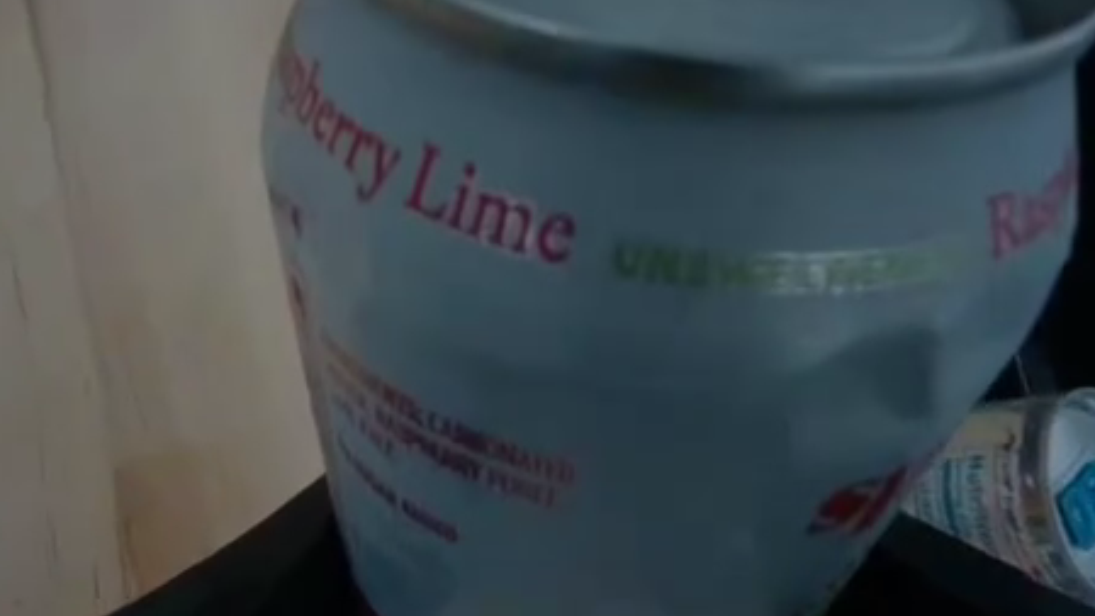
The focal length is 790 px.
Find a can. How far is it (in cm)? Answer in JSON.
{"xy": [672, 169], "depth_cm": 5.0}
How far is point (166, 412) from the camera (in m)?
0.220
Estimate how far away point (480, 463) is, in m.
0.062
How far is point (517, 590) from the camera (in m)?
0.070
